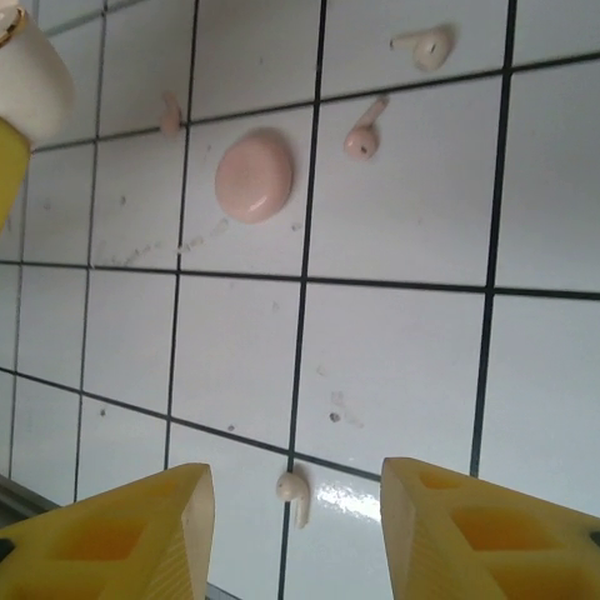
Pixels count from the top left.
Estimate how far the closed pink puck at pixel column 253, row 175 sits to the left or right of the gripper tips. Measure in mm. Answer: 21mm to the left
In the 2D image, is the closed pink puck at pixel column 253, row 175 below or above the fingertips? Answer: Above
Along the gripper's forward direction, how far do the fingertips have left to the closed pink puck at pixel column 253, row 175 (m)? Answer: Approx. 0.214m
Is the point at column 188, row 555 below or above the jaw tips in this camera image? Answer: Below
